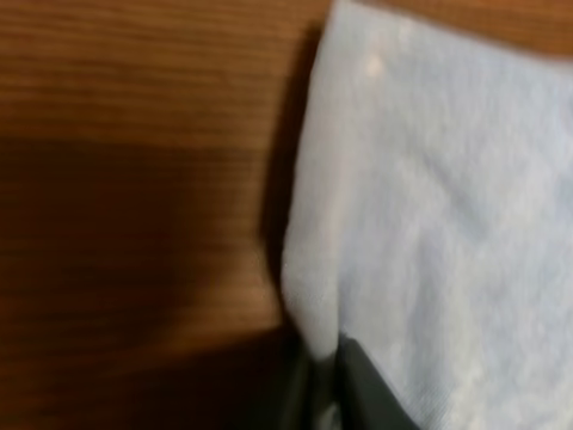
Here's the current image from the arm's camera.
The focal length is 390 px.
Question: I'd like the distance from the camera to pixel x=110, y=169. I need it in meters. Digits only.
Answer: 0.092

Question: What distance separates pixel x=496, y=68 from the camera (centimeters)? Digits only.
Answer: 10.4

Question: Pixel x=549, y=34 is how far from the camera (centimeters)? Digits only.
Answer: 11.0

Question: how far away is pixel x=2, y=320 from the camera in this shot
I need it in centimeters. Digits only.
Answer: 9.0

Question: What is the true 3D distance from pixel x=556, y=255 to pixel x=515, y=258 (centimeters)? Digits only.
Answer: 1.5

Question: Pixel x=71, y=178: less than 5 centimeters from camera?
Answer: nope

